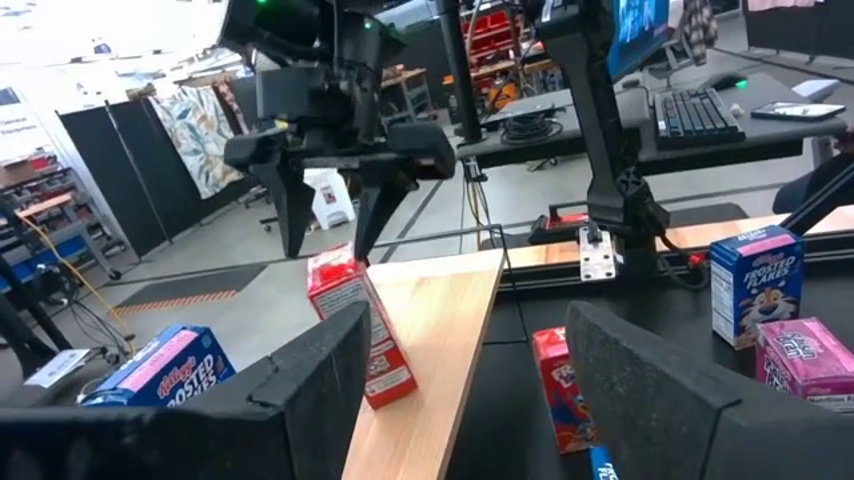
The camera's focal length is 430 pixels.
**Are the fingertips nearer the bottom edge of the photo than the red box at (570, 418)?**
no

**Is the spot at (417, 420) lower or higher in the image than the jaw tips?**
lower

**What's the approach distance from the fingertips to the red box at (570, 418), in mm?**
approx. 234 millimetres

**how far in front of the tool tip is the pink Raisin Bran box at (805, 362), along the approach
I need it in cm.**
approx. 16 centimetres

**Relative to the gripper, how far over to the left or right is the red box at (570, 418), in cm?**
12 centimetres right

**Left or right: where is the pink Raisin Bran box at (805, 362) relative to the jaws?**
right

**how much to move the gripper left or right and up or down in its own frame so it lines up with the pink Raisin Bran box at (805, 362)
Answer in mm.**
255 millimetres right / 127 millimetres down

